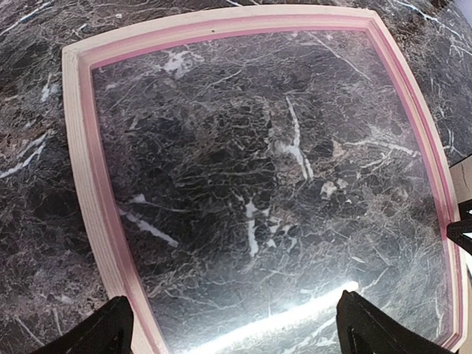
How far would the fingers have to move in a straight line to touch the pane at 273,189? Approx. 4.2 inches
